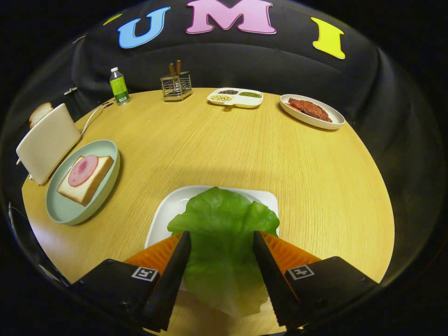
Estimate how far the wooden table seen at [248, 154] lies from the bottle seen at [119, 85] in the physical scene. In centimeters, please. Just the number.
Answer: 62.5
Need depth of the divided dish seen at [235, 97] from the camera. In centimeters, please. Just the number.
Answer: 41.0
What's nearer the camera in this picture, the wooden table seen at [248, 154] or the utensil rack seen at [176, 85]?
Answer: wooden table
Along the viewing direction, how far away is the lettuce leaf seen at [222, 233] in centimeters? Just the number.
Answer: 13.8
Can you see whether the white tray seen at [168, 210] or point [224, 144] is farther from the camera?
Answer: point [224, 144]
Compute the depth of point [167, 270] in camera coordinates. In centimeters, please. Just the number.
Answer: 7.3
